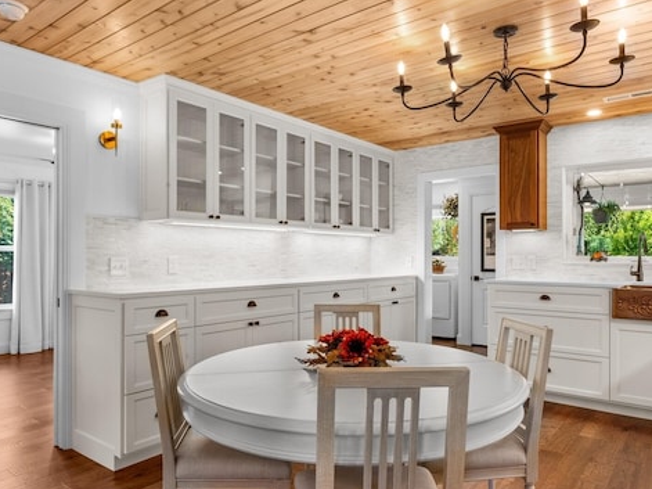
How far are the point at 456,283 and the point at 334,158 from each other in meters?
2.80

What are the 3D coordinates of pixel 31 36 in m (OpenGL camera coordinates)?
(-1.62, 1.14, -2.76)

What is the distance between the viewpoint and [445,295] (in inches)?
263

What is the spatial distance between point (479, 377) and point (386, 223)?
12.4ft

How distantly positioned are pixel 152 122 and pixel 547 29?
250 cm

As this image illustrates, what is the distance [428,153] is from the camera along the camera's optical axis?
5.46 meters

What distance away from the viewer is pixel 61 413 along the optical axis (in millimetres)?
3089

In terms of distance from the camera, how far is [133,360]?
281 centimetres

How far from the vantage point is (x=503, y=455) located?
6.18 feet

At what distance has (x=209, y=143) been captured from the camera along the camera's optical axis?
3614 mm

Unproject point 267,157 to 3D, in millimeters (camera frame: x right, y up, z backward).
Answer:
(-477, 715, -4105)

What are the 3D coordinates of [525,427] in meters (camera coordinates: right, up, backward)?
(0.81, -0.74, -2.02)

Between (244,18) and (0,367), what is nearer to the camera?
(244,18)

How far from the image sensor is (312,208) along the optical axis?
4.51m

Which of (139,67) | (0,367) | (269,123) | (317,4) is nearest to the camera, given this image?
(317,4)

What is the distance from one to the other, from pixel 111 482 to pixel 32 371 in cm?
313

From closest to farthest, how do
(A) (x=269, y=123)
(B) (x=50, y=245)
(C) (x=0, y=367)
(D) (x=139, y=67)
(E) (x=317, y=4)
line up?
(E) (x=317, y=4)
(D) (x=139, y=67)
(A) (x=269, y=123)
(C) (x=0, y=367)
(B) (x=50, y=245)

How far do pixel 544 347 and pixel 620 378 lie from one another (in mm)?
2304

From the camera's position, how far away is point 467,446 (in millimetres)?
1460

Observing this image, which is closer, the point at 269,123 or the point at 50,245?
the point at 269,123

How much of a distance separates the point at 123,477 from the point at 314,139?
3.10 metres

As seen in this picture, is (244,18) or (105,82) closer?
(244,18)

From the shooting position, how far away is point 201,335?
10.3ft
